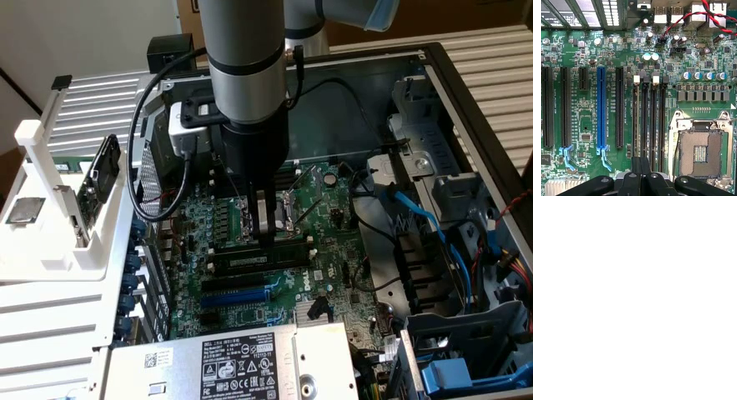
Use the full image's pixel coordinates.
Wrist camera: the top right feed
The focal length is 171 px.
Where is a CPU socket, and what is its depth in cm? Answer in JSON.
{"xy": [701, 150], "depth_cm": 20.2}
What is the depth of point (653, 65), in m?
0.20
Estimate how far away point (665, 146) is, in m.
0.20
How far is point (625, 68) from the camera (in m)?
0.20
